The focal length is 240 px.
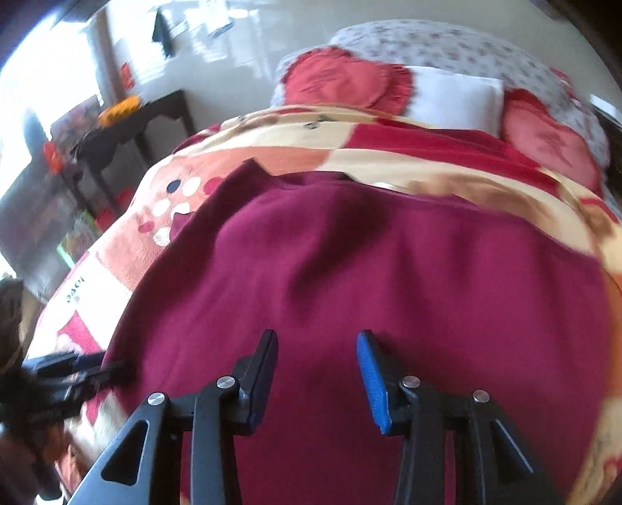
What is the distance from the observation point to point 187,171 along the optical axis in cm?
31.2

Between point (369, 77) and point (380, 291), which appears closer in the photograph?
point (380, 291)

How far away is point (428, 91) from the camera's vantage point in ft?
1.430

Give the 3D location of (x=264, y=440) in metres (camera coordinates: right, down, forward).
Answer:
(-0.025, 0.085, 0.102)

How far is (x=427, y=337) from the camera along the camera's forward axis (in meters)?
0.108

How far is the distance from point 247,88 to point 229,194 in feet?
4.426

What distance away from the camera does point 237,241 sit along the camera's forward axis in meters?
0.169

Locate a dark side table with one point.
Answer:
[128, 128]

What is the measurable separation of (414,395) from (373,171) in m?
0.201

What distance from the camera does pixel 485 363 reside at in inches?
3.67

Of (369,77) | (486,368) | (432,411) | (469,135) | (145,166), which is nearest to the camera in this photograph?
(432,411)

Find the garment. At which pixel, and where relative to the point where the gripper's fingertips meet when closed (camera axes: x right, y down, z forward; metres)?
(369, 272), offset (0.031, -0.038, 0.004)

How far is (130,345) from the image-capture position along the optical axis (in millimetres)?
150

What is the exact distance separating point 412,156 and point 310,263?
0.591ft

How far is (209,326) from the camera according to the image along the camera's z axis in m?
0.147

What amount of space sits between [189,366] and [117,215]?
1512 mm

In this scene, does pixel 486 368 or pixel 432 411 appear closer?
pixel 432 411

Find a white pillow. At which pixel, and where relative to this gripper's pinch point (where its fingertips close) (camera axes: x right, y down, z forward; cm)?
[455,99], offset (36.9, -49.6, 28.5)

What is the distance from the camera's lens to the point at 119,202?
1.095m

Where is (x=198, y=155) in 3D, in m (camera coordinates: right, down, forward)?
(-0.197, -0.207, 0.340)
